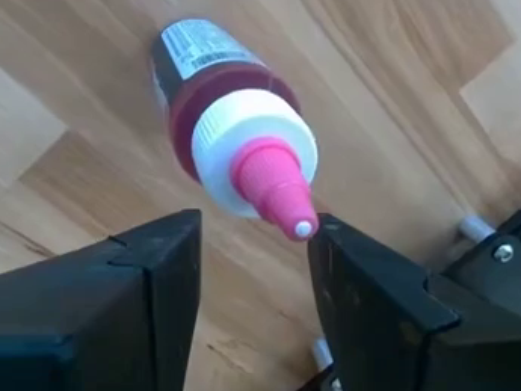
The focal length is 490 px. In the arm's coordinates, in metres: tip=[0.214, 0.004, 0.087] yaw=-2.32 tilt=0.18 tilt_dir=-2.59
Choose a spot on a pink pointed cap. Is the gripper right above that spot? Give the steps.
Pink pointed cap: at (268, 178)
Spot straight below the gripper: (260, 225)
Offset right in the picture ~ -0.002 m
Offset up in the picture ~ 0.016 m
Picture right, in the arm's axes = (cos(yaw), sin(yaw)) = (cos(-2.32), sin(-2.32)) = (-0.681, -0.732)
Picture up, in the arm's axes = (-sin(yaw), cos(yaw)) = (0.732, -0.681)
Move = offset right * picture right + offset up * picture up = -0.002 * (-0.681, -0.732) + 0.016 * (0.732, -0.681) = (0.013, -0.009) m
New position = tip + move = (0.214, 0.004) + (0.013, -0.009) = (0.227, -0.005) m
Distance to move = sqrt(0.013**2 + (-0.009)**2) = 0.016 m
Lined up (within 0.02 m)? 0.016 < 0.02, so yes
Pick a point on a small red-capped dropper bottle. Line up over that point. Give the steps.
Small red-capped dropper bottle: at (240, 133)
Spot straight below the gripper: (260, 225)
Offset right in the picture ~ -0.004 m
Offset up in the picture ~ 0.022 m
Picture right, in the arm's axes = (cos(yaw), sin(yaw)) = (cos(-2.32), sin(-2.32)) = (-0.681, -0.732)
Picture up, in the arm's axes = (-sin(yaw), cos(yaw)) = (0.732, -0.681)
Move = offset right * picture right + offset up * picture up = -0.004 * (-0.681, -0.732) + 0.022 * (0.732, -0.681) = (0.019, -0.012) m
New position = tip + move = (0.214, 0.004) + (0.019, -0.012) = (0.233, -0.008) m
Distance to move = sqrt(0.019**2 + (-0.012)**2) = 0.022 m
Lined up before moving (within 0.02 m)? 0.022 >= 0.02, so no
